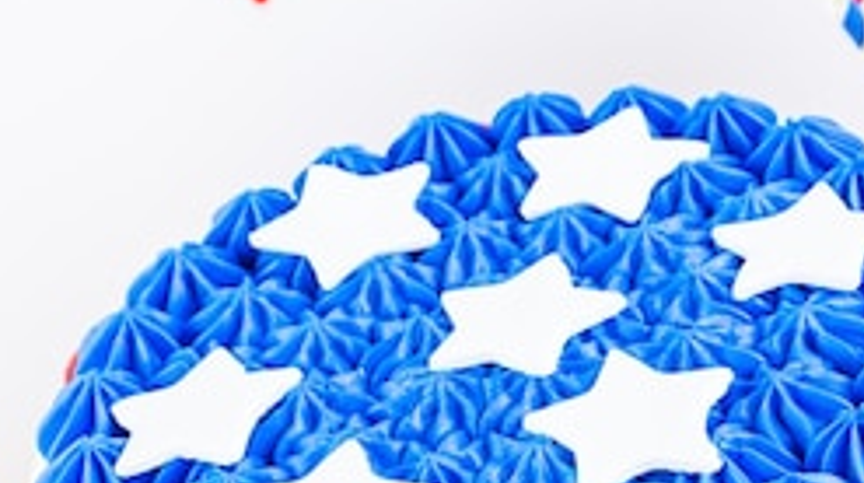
Query: Could you tell me how long the white fondant star at (522, 320) is in the real world?
(A) 0.7 inches (B) 0.4 inches (C) 1.5 inches (D) 3.0 inches
Result: (C)
Query: What depth does the camera see the white fondant star at (522, 320) at?
(A) 61.2 inches (B) 131.0 inches (C) 28.6 inches
Result: (C)
